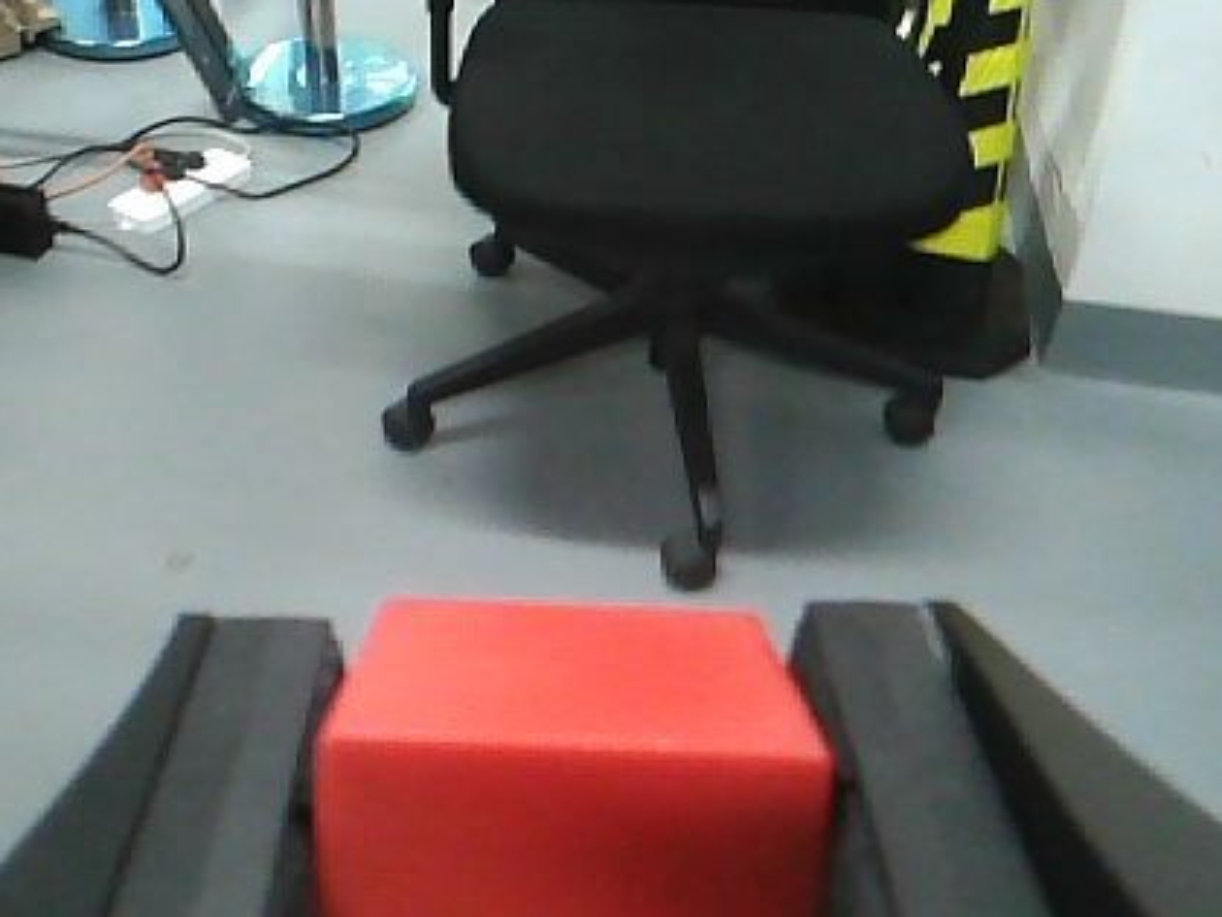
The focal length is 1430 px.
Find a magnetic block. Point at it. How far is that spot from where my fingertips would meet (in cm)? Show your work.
Where the fingertips would meet: at (556, 663), depth ≈ 12.0 cm
Magnetic block: at (571, 799), depth ≈ 9.4 cm
Ahead = object depth − fingertip depth = 9.4 − 12.0 = -2.6 cm
Right of the fingertips ≈ 0.1 cm
Down from the fingertips ≈ 0.3 cm
Straight-line distance = √(ahead² + right² + down²) = √((-2.6)² + 0.1² + 0.3²) = 2.6 cm
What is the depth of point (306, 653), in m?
0.104
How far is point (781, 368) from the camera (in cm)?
178.3
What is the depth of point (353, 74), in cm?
232.8
